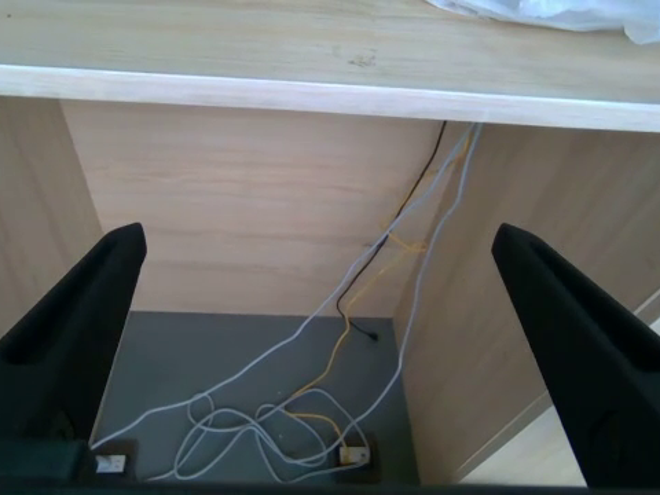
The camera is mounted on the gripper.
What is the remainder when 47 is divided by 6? The remainder is 5.
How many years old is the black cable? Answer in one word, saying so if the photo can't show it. Unknown
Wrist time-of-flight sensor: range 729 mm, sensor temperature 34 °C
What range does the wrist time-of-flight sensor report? The wrist time-of-flight sensor reports a range of 729 mm.
the depth at the point at <487, 407>? In m, please. A rough figure will do. Number only. 0.83
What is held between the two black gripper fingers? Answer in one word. Nothing
Check whether the counter near <194, 40> lies at a greater depth than the point at <322, 402>. Answer yes or no. No.
checking depth order, the point at <402, 85> or the point at <195, 261> nearer the camera? point at <402, 85>
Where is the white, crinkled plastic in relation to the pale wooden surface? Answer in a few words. On top of it
